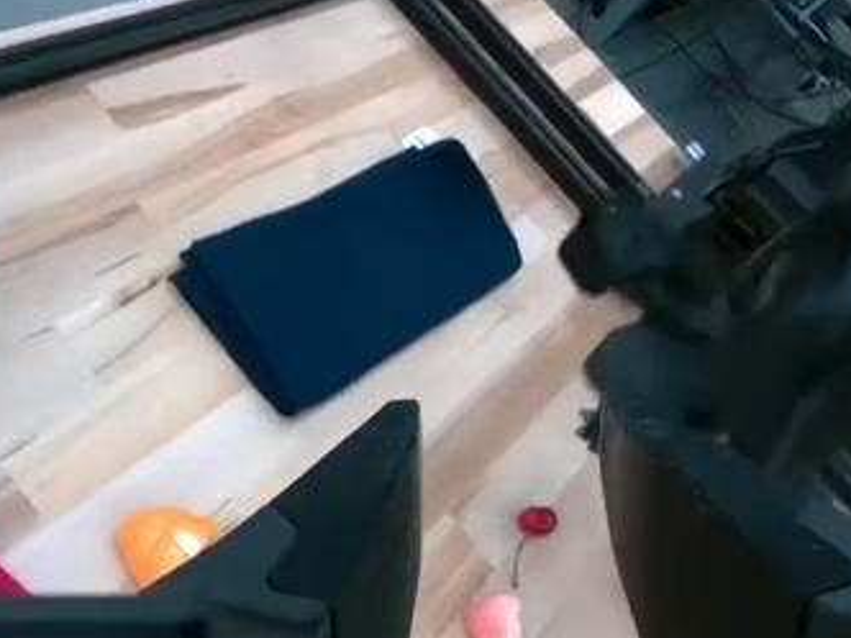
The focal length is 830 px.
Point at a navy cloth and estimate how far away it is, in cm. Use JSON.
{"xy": [329, 280], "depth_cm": 53.0}
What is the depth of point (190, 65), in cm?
58.3
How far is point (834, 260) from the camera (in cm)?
30.4
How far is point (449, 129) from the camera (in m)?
0.686
